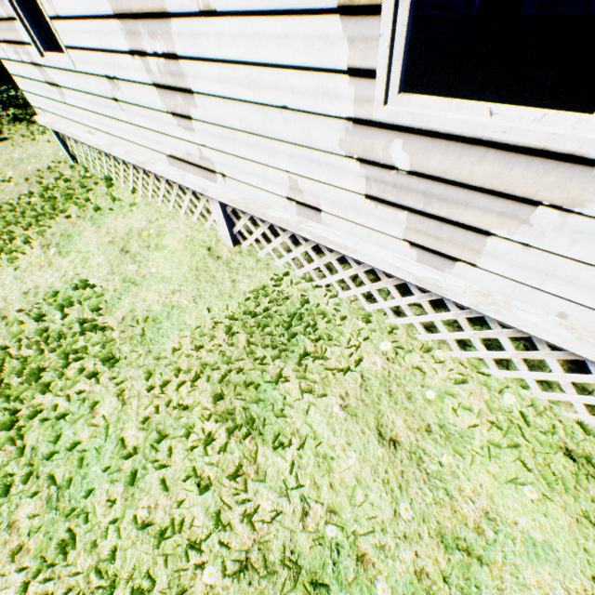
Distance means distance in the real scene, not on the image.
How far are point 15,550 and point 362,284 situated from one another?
3505 mm

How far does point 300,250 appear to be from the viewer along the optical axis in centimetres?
312

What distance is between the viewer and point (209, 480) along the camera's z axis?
6.98ft

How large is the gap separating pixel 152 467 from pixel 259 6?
10.1 feet

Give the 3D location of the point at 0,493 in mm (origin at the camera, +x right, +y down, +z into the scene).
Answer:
(-2188, 1442, 2191)

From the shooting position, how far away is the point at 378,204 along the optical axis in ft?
6.67

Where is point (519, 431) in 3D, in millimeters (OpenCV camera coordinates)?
(1658, 1005, 2225)

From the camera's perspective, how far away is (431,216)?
184 centimetres

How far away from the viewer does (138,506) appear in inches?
83.6

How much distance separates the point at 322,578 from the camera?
1.74m

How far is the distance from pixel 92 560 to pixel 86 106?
199 inches

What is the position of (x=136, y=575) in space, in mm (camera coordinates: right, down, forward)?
(-1015, 1746, 1872)

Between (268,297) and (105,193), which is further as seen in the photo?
(105,193)

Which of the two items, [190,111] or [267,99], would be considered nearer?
[267,99]

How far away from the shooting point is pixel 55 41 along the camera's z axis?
5.30 metres

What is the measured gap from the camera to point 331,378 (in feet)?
8.50

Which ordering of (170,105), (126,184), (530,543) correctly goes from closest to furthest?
(530,543)
(170,105)
(126,184)

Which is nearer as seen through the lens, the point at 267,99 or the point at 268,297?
the point at 267,99

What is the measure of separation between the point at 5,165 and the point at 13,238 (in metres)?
3.96

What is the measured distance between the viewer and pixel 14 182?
577cm

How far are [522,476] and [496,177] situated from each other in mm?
1998

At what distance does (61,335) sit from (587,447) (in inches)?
186

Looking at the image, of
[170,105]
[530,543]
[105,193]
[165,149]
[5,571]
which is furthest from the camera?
[105,193]
